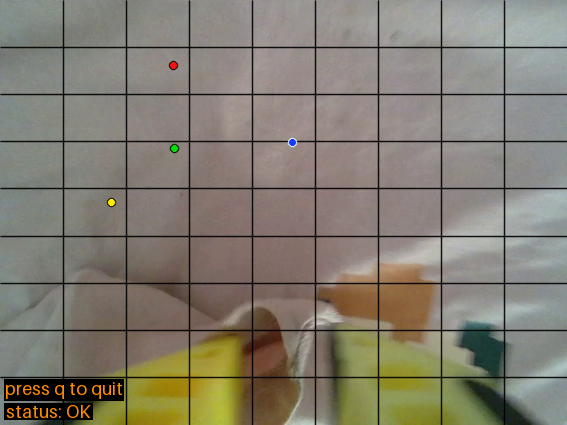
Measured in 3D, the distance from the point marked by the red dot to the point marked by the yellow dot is 63 mm.
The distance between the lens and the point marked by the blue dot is 142 mm.
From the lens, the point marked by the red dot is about 140 mm away.
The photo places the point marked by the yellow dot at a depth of 148 mm.
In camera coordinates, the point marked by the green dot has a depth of 144 mm.
